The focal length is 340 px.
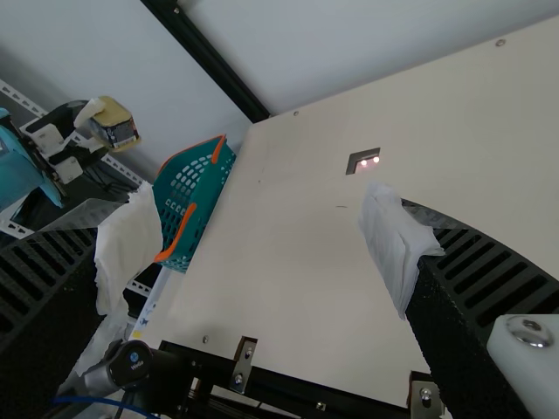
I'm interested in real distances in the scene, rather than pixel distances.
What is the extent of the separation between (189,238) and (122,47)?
22.23 inches

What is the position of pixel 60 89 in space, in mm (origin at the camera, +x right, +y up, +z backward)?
(-759, 414, -1173)

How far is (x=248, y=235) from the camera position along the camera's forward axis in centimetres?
71.3

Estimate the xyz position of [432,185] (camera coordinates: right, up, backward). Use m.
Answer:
(0.228, 0.035, -0.510)

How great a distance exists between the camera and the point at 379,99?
68.7cm

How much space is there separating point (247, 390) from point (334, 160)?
1.421 ft

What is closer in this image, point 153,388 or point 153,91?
point 153,388

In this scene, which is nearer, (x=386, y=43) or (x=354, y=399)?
(x=354, y=399)

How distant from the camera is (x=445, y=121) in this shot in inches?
21.98

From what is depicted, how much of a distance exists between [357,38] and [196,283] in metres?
0.613

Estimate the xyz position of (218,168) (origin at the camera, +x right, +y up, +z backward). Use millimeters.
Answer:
(-157, 103, -880)

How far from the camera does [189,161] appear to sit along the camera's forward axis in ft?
3.507

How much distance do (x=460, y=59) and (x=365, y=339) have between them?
0.513 metres

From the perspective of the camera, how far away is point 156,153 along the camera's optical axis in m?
1.340

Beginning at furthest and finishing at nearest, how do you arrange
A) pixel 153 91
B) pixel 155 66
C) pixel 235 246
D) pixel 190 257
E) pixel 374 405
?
pixel 153 91
pixel 155 66
pixel 190 257
pixel 235 246
pixel 374 405

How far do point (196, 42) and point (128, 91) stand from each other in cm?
39.0

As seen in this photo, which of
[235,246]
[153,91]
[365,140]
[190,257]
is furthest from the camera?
[153,91]

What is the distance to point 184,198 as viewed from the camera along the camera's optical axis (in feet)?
3.474

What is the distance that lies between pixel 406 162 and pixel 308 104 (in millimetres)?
359

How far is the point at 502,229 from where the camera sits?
1.371 ft

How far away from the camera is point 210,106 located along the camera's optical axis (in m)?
1.016

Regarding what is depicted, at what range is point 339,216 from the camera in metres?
0.588

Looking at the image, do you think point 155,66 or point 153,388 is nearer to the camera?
point 153,388
